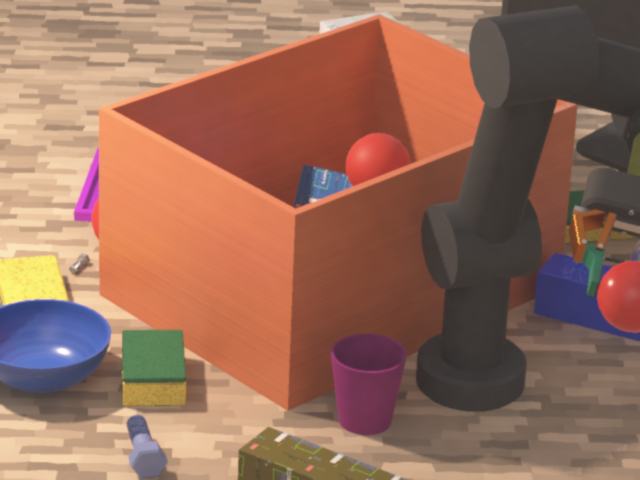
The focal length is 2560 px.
Work out how far the sponge at (x=153, y=368) is from the camera's viewpoint. In metres, please. A rough figure will do. Just the number.
Answer: 2.5
How far off is the cup at (x=367, y=381) from the sponge at (x=153, y=368), in metres? A rough figure will do. Just the number.
Answer: 0.2
How far apart are the spot at pixel (x=227, y=97) and the bowl at (x=50, y=344) in real space, point to point, in metres? A rough figure will do. Just the number.
Answer: 0.3
What's the z-distance of the cup at (x=367, y=381) from the camera, in metres? A rough figure will do. Just the number.
Answer: 2.5
How much farther than the bowl at (x=50, y=344) is the spot at pixel (x=278, y=2) from the camera, in metres? A rough figure will do. Just the number.
Answer: 0.8
